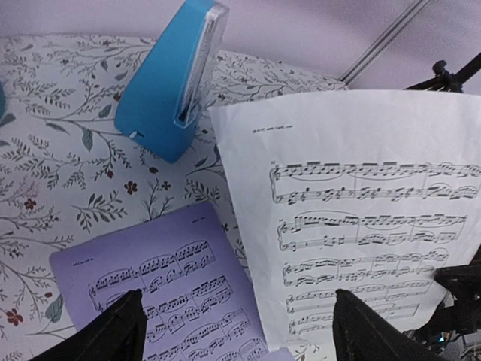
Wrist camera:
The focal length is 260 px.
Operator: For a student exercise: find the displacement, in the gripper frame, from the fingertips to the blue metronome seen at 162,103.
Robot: It's 3.4 inches left, 1.7 inches up and 8.7 inches forward.
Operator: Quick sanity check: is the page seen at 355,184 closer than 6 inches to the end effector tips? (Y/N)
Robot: Y.
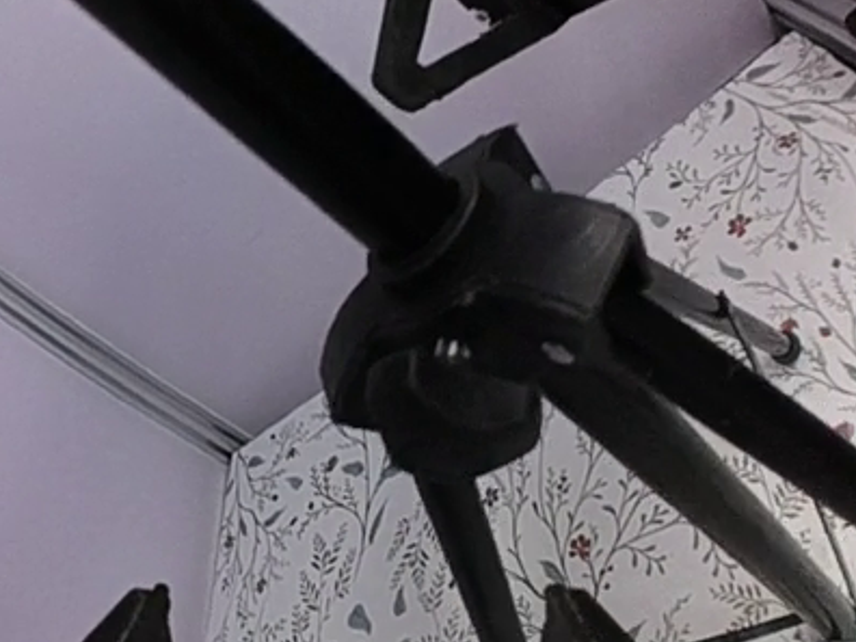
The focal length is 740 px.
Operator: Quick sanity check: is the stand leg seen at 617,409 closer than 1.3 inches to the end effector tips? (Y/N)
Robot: N.
